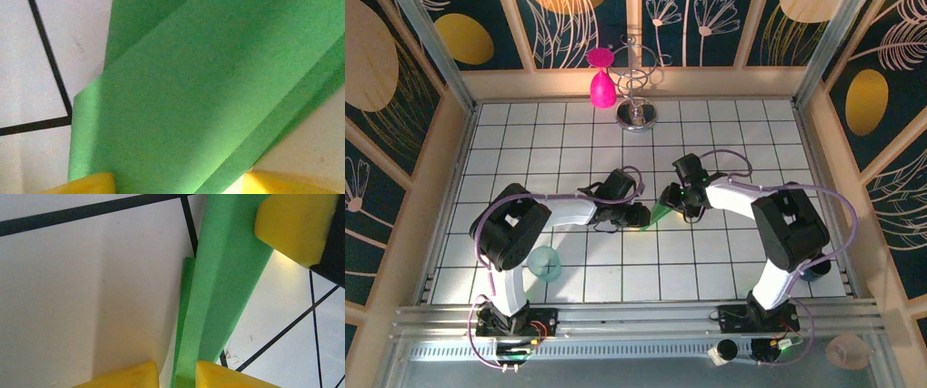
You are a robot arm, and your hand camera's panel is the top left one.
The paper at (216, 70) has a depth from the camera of 3.1 in.
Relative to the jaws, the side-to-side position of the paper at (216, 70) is 0.4 in to the right.
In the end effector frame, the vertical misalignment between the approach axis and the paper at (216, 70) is 1.6 in up.
